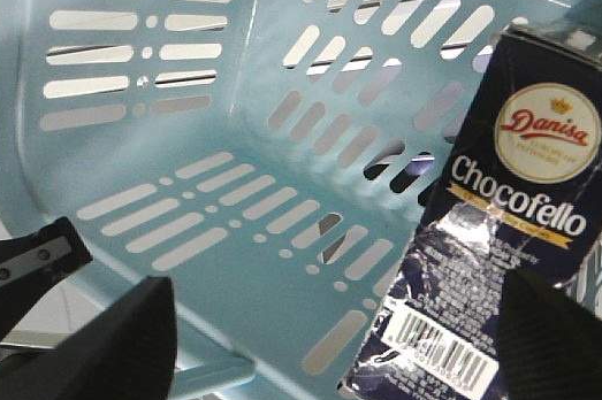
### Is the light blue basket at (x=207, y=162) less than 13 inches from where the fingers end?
yes

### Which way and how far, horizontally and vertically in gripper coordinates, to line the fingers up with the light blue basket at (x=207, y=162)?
2.9 inches left; 1.9 inches down

